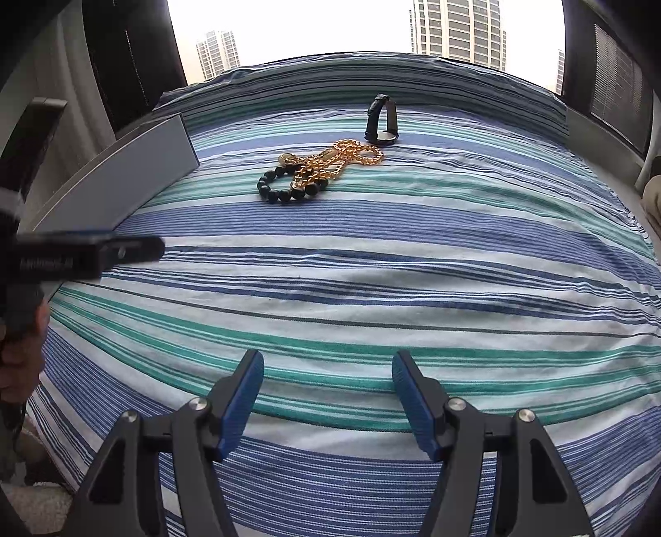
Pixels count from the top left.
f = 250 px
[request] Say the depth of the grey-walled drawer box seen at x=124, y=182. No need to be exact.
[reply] 10 in.
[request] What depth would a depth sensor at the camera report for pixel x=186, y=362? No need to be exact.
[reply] 5 in.
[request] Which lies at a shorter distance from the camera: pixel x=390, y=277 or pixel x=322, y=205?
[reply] Pixel x=390, y=277.
